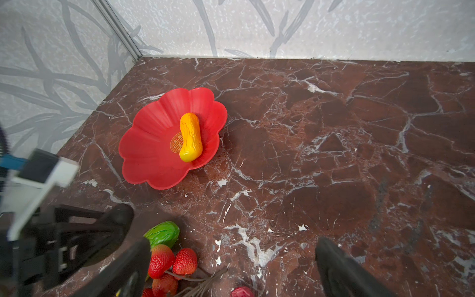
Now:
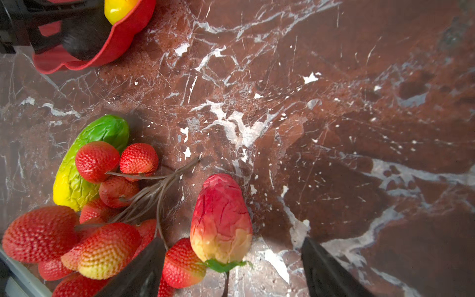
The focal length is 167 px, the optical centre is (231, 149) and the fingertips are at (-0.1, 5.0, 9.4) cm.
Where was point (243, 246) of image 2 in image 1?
out of view
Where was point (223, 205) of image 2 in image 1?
out of view
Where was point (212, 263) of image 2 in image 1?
out of view
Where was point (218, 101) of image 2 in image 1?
[244, 226]
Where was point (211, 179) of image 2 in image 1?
[237, 290]
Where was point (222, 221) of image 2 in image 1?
out of view
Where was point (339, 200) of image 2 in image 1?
out of view
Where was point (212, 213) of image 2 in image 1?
out of view
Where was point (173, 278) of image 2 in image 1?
out of view
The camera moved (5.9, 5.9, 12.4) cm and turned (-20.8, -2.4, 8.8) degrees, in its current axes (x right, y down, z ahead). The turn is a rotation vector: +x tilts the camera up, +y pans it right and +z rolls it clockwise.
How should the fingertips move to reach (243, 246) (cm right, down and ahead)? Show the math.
In image 1: out of view, so can't triangulate
Estimated depth ~ 12.0 cm
Right of the camera ~ 0.8 cm
Down from the camera ~ 6.5 cm
Offset = (right, down, depth) - fingertips = (0.8, 6.5, 12.0) - (-0.1, 5.0, 9.4) = (0.9, 1.5, 2.6) cm
Would closing now pinch that exact spot? no
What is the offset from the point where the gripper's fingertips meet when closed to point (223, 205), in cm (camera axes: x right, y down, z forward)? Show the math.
In image 1: out of view, so can't triangulate
Estimated depth ~ 12.7 cm
Right of the camera ~ -0.6 cm
Down from the camera ~ 4.0 cm
Offset = (right, down, depth) - fingertips = (-0.6, 4.0, 12.7) - (-0.1, 5.0, 9.4) = (-0.5, -1.0, 3.3) cm
Would closing now pinch that exact spot? no
